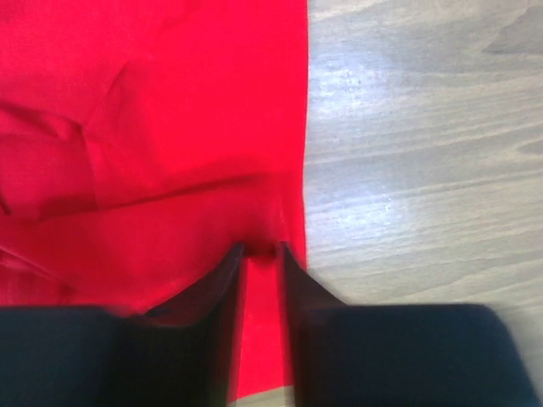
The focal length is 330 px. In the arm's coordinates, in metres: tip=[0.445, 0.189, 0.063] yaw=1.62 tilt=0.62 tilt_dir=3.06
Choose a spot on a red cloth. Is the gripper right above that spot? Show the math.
Red cloth: pixel (153, 114)
Spot straight below the gripper: (257, 227)
Gap right in the picture ≈ -0.049 m
Gap up in the picture ≈ 0.058 m
Picture right, in the arm's axes = (cos(yaw), sin(yaw)) = (cos(1.62), sin(1.62)) = (-0.049, 0.999)
Picture up, in the arm's axes = (-sin(yaw), cos(yaw)) = (-0.999, -0.049)
Move = gap right · picture right + gap up · picture up = -0.049 · (-0.049, 0.999) + 0.058 · (-0.999, -0.049) = (-0.056, -0.052) m
Target = tip + move = (0.445, 0.189) + (-0.056, -0.052) = (0.389, 0.137) m
Length of the move = √((-0.056)² + (-0.052)²) = 0.076 m
Lined up (within 0.02 m)? 0.076 ≥ 0.02, so no
